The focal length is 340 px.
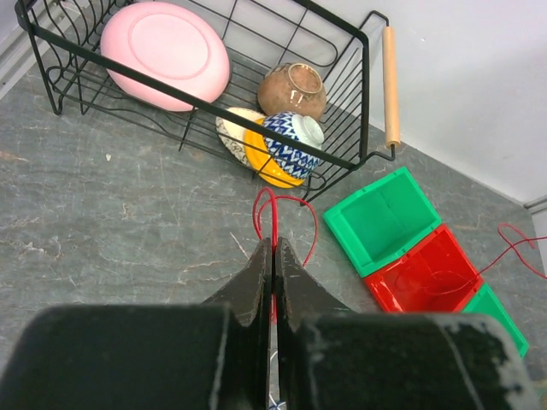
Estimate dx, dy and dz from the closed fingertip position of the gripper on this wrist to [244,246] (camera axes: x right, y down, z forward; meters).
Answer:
(-0.048, 0.041, 0.346)

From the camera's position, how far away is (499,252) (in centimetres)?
74.8

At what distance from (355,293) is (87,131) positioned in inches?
18.54

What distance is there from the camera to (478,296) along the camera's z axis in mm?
542

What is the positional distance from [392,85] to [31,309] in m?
0.530

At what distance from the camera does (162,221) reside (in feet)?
1.505

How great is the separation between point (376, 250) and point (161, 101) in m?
0.430

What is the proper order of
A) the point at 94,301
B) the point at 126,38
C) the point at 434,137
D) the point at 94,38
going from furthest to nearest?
the point at 434,137
the point at 94,38
the point at 126,38
the point at 94,301

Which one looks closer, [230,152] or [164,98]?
[164,98]

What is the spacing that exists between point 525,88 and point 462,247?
329 millimetres

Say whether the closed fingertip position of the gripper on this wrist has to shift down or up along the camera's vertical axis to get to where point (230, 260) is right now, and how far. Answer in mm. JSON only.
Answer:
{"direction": "down", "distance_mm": 59}

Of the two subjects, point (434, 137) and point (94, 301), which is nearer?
point (94, 301)

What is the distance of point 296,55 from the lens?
64.8cm

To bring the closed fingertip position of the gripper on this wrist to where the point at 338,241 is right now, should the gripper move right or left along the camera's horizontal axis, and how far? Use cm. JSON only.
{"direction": "right", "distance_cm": 9.9}

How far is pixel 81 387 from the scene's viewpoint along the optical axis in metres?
0.030

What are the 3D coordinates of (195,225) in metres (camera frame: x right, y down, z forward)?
(-0.118, 0.028, 0.476)

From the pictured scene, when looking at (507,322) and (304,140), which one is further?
(507,322)

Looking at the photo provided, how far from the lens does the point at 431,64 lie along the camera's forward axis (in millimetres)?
622

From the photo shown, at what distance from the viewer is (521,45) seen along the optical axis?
56.6 centimetres

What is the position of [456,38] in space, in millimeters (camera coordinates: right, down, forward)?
(310, -292, 574)

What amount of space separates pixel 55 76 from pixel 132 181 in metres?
0.195

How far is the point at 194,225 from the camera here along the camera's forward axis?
0.476m

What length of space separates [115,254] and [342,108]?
1.754 feet

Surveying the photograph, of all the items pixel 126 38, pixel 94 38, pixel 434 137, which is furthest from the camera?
pixel 434 137

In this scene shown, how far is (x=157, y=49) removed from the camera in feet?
1.647

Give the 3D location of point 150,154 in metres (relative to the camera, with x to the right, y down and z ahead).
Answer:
(-0.188, -0.077, 0.493)

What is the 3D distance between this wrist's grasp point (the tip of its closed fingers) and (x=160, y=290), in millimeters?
321
